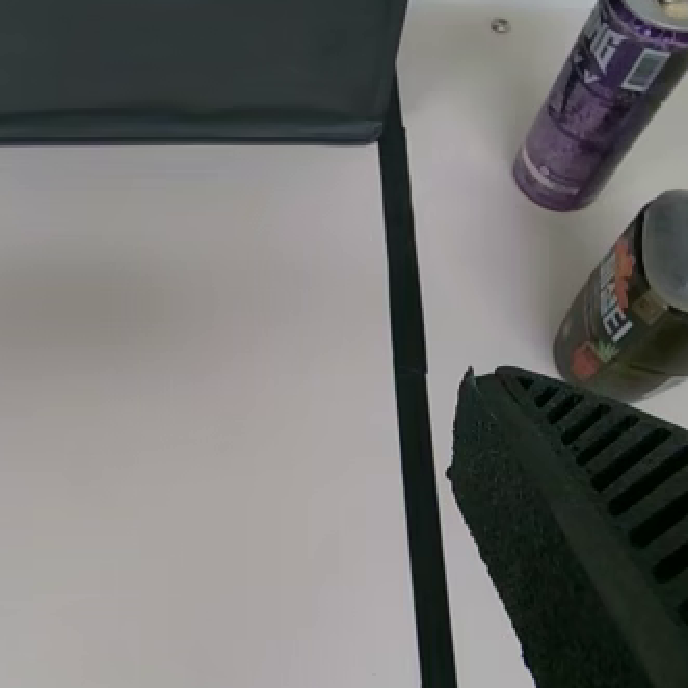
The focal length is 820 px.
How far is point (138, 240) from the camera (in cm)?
50.5
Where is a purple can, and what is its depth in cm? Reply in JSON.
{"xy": [659, 9], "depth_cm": 39.1}
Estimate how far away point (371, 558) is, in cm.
42.5
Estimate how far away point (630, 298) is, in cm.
38.1
